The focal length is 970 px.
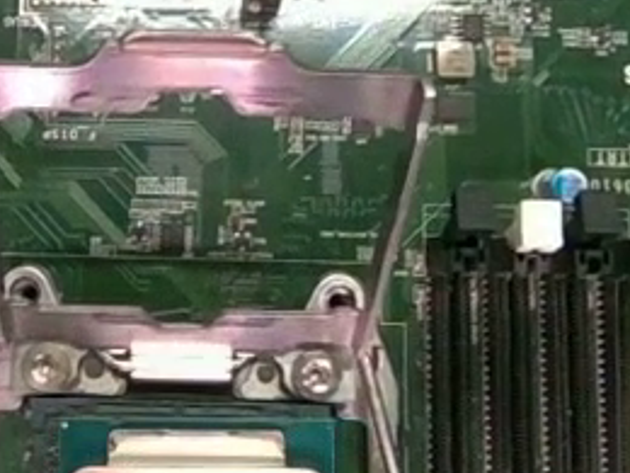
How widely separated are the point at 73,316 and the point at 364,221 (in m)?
0.055

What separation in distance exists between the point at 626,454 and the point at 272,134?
0.081m

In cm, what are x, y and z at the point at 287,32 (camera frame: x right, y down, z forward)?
(-0.5, -3.8, 17.9)

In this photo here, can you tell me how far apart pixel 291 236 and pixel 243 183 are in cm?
1.3

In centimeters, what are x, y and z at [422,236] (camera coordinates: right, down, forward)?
(1.9, 0.0, 17.9)

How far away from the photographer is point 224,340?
167mm

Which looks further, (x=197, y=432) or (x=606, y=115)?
(x=606, y=115)

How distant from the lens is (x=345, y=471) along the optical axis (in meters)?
0.172

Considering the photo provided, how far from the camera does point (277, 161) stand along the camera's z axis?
0.579 feet

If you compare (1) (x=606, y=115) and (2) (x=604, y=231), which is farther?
(1) (x=606, y=115)

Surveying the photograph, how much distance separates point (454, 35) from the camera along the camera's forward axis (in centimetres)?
18.4

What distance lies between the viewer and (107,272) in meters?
0.170

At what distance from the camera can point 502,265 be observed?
0.575 feet

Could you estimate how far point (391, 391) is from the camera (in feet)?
0.574

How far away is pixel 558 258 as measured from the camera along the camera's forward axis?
17.5cm

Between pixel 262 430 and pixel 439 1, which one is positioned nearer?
pixel 262 430
